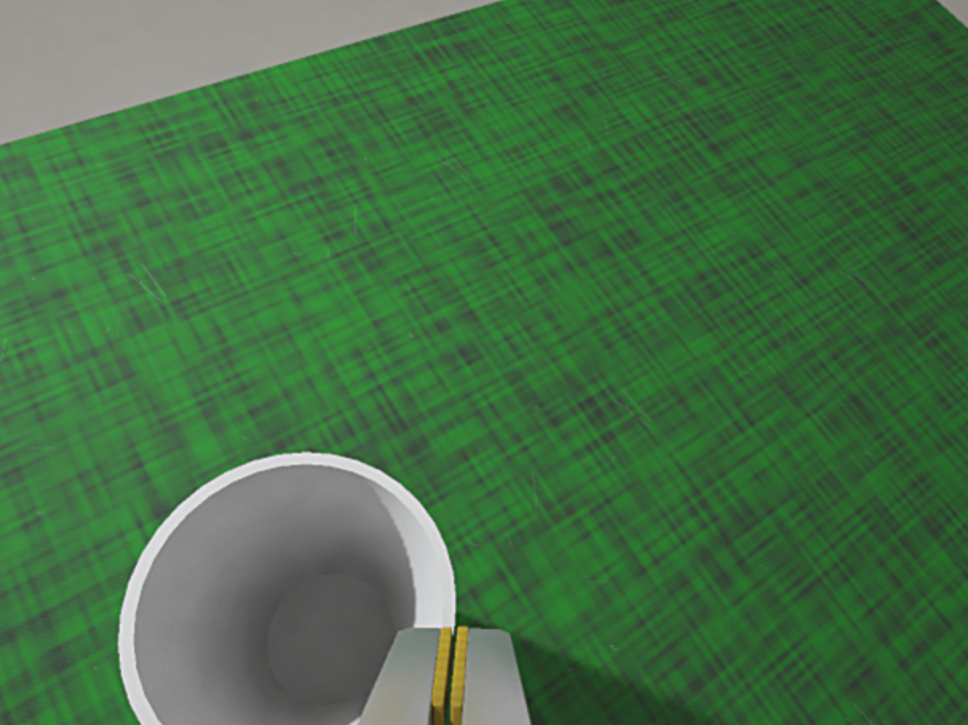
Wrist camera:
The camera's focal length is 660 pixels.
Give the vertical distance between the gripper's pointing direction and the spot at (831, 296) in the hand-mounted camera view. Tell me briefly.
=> Around 28 mm up, I think.
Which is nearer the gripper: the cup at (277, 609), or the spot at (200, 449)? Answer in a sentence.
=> The cup at (277, 609), it's closer.
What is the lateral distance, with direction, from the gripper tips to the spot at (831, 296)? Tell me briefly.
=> 197 mm right, approximately.
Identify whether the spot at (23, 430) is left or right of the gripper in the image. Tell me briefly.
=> Left, judging by the image.
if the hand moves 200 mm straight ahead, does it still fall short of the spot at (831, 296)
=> Yes.
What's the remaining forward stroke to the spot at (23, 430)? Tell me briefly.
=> Roughly 167 mm.
